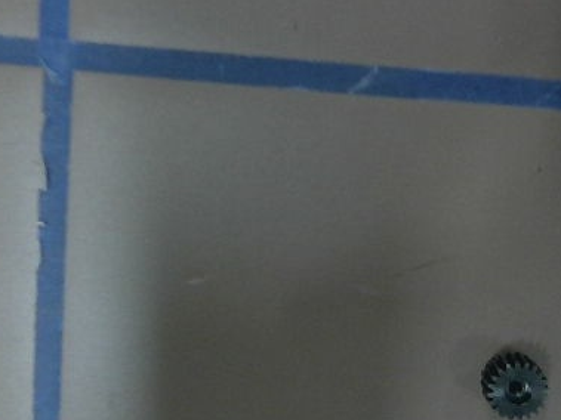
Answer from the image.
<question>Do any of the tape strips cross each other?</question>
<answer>Yes, two strips of tape cross each other near the top left.</answer>
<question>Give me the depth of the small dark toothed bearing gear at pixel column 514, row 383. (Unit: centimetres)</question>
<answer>Close to 23.7 cm.</answer>
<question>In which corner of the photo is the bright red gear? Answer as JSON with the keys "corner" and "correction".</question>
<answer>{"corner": "bottom right", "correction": "The gear is dark, nearly black, not bright red."}</answer>
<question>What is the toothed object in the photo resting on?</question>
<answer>It is resting on a plain greyish-brown surface.</answer>
